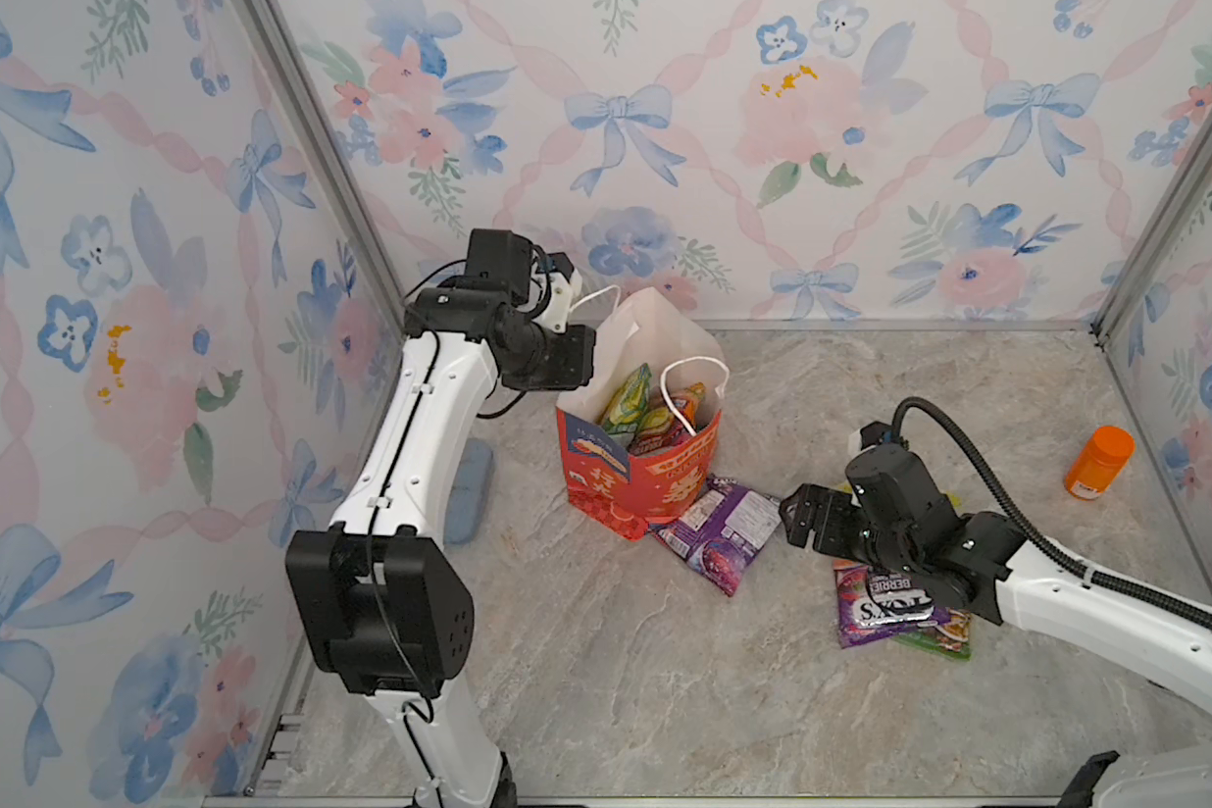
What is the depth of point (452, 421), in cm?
54.0
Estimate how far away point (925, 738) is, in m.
0.826
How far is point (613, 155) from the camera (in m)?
1.028
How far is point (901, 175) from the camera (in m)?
1.059
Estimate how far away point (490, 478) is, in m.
1.031
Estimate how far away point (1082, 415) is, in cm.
112.2
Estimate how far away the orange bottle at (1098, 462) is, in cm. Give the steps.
Edges: (1067, 494), (1130, 431)
True span ~ 11.6 cm
Span in pixels = sqrt((1130 - 1067)**2 + (494 - 431)**2) = 89 px
Focal length ~ 730 px
Depth = focal length * true span / span in pixels = 730 * 11.6 / 89 = 95.1 cm
